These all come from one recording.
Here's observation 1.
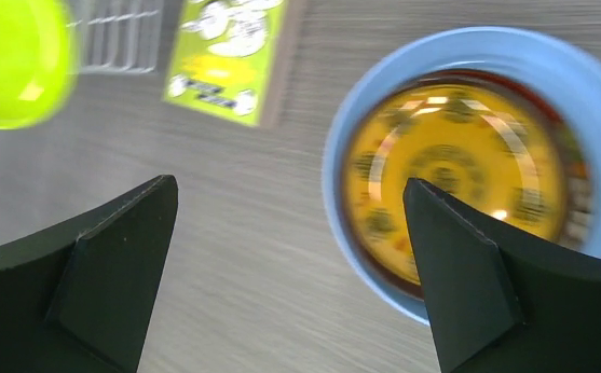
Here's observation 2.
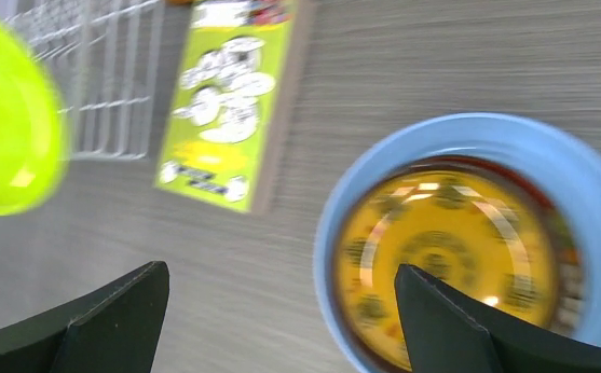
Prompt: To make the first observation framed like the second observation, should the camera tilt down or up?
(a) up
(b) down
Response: (a)

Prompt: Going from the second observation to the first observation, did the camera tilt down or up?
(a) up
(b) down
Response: (b)

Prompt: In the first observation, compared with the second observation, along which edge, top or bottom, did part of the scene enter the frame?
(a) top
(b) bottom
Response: (b)

